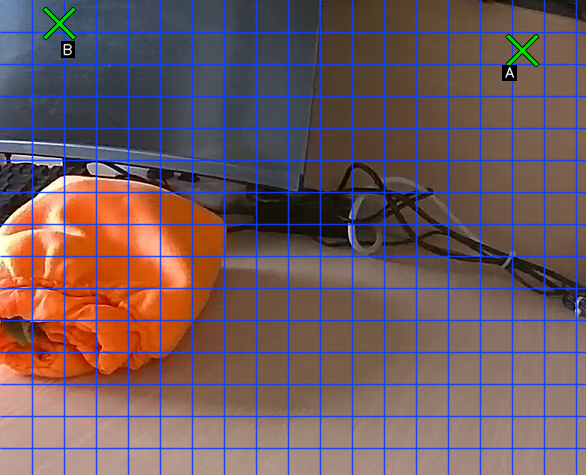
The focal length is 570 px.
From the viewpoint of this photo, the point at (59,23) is 0.57 m away.
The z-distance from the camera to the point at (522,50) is 0.56 m.
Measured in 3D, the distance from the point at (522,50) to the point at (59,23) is 0.49 m.
